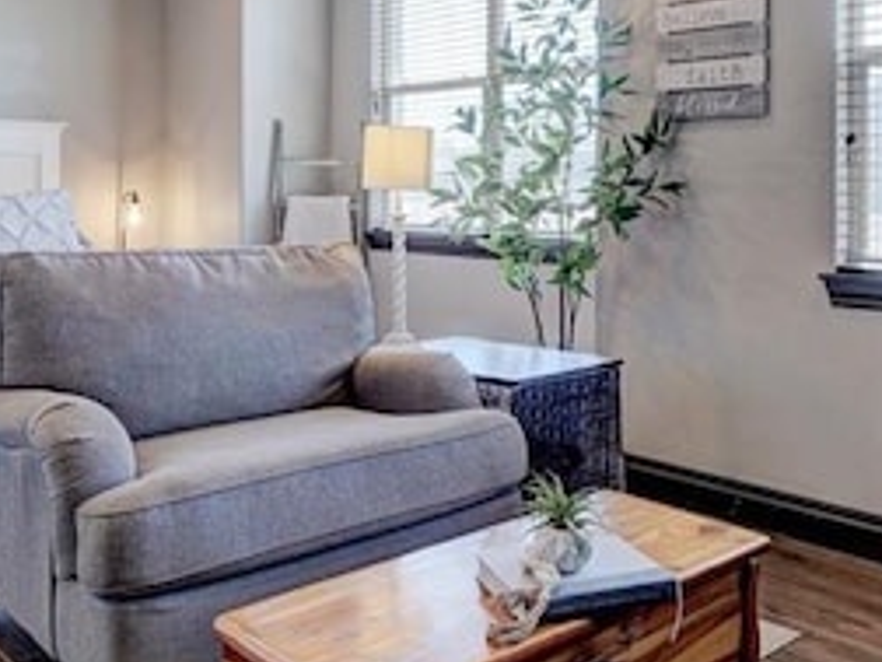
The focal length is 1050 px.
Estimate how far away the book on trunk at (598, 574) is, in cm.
176.4
